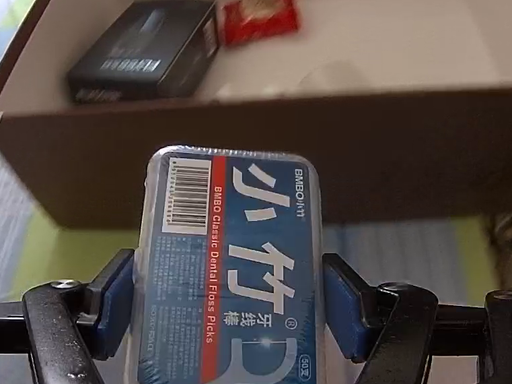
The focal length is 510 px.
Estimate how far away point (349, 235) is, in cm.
30.6
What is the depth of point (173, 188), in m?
0.138
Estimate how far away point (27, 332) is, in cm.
7.8
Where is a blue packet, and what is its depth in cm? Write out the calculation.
Position in the image: (228, 298)
Edges: (134, 272), (319, 275)
Size in pixels = sqrt((319 - 134)^2 + (275 - 272)^2) = 185 px
Physical size ≈ 4.7 cm
Distance from the camera = focal length * physical size / size in pixels = 510 * 4.7 / 185 = 13.0 cm
